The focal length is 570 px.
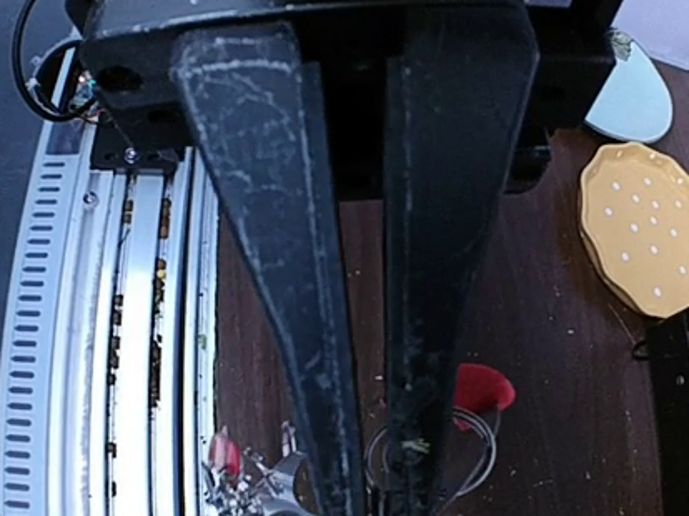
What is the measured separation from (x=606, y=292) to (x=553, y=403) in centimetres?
12.2

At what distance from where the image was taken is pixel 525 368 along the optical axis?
42.2cm

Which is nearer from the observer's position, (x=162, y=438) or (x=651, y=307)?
(x=162, y=438)

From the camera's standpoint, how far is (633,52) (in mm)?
604

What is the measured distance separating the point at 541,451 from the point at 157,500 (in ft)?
0.928

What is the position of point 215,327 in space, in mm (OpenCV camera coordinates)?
(-90, 48, 386)

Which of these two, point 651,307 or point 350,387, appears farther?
point 651,307

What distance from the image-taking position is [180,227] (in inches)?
16.05

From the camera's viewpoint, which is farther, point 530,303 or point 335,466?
point 530,303

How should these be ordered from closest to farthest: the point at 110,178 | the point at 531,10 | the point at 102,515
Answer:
the point at 531,10, the point at 102,515, the point at 110,178

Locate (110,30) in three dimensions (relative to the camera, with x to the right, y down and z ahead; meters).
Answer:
(-0.036, -0.035, 0.077)

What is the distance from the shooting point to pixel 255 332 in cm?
39.1

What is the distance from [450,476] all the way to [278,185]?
1.165 ft

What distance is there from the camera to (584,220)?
471 mm

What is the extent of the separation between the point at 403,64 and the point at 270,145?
0.069 ft

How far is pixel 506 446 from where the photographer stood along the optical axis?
0.394 m

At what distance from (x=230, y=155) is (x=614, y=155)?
0.536 metres

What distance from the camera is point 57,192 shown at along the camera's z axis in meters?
0.396

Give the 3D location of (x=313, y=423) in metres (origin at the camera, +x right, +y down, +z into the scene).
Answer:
(-0.004, 0.023, 0.077)

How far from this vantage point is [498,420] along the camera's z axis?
0.398 metres

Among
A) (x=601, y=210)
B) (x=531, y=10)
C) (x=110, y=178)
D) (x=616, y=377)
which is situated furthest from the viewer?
(x=601, y=210)

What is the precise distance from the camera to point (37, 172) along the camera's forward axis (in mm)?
398

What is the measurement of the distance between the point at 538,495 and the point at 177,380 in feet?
0.911
